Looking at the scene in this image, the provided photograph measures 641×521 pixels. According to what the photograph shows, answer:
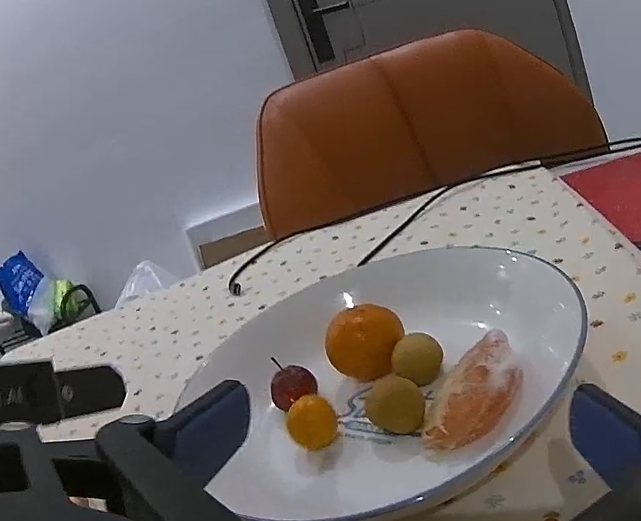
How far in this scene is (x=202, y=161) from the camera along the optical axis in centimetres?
179.7

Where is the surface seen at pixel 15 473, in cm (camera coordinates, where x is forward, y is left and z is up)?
(8.0, 5.3, -3.5)

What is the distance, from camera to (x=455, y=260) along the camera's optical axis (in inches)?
12.59

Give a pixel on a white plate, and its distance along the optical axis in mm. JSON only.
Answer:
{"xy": [563, 300], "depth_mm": 236}

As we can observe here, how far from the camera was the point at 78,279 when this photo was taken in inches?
78.17

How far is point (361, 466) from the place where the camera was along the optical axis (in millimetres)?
239

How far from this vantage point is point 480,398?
0.718 feet

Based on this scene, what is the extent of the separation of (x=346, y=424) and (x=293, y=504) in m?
0.058

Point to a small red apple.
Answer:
[292,386]

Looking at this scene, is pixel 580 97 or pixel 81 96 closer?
pixel 580 97

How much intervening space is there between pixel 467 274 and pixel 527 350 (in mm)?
73

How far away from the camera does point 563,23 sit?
1.526m

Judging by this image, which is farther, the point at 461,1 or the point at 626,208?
the point at 461,1

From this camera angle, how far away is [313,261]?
512 mm

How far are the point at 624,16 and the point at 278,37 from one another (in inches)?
39.95

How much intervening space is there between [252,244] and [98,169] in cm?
61.7

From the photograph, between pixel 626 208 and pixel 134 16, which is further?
pixel 134 16

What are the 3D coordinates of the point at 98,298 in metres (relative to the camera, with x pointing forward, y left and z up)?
(2.006, 0.848, -0.143)

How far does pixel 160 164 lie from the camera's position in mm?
1809
